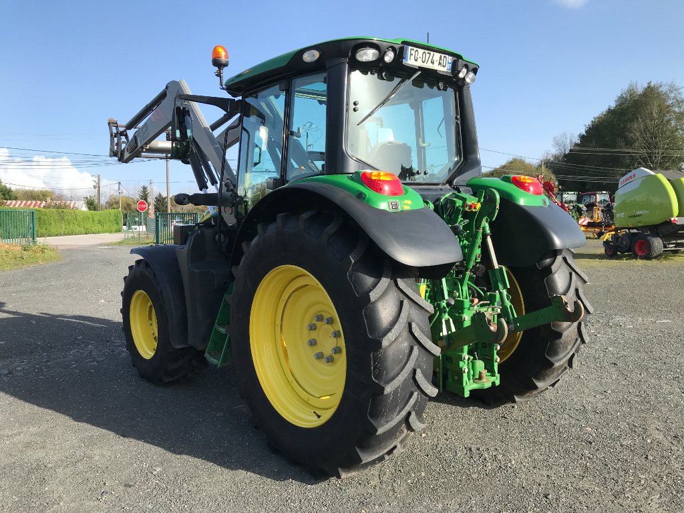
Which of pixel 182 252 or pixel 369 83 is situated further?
pixel 182 252

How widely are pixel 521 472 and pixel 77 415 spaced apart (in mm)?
2992

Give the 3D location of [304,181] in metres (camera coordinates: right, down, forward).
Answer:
(-0.22, -0.43, 2.86)

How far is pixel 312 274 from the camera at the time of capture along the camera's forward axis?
262 centimetres

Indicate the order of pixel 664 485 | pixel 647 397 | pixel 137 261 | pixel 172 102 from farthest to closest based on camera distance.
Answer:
pixel 172 102, pixel 137 261, pixel 647 397, pixel 664 485

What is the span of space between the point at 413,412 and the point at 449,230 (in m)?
0.94

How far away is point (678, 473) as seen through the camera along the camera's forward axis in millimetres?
2635

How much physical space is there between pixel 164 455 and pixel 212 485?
49 centimetres

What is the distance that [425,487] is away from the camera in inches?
101

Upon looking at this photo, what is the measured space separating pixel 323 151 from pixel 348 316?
3.86ft

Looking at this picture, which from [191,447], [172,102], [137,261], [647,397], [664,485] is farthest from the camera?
[172,102]

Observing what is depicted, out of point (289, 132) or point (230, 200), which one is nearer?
point (289, 132)

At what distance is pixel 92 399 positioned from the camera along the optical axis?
3848mm

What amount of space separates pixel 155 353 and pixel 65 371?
109 centimetres

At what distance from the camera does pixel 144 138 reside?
6.49 metres

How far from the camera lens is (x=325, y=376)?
2.95 metres

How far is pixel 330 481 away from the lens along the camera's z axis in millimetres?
2635

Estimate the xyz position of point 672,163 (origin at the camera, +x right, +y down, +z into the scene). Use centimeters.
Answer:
(2856, -806, 4281)

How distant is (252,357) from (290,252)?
2.51ft

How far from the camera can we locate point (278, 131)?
3.51 metres

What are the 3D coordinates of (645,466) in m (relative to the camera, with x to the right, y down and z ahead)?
(1.67, 1.16, 2.72)

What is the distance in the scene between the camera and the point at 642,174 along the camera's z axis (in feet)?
47.0

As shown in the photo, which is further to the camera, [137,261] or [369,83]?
[137,261]
